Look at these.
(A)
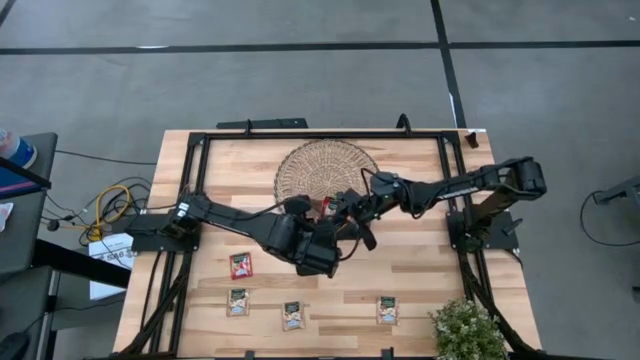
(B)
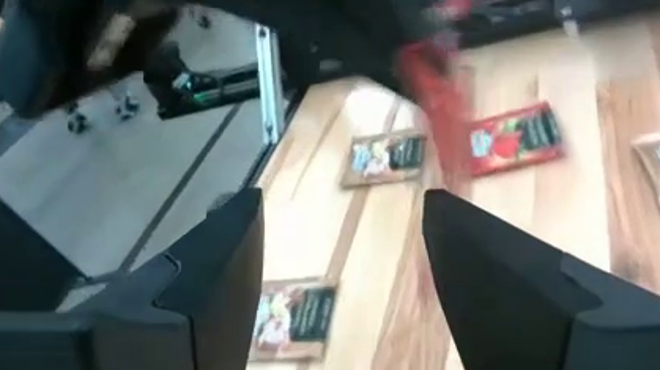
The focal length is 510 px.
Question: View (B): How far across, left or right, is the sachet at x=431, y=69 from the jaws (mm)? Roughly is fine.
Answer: Right 20 mm.

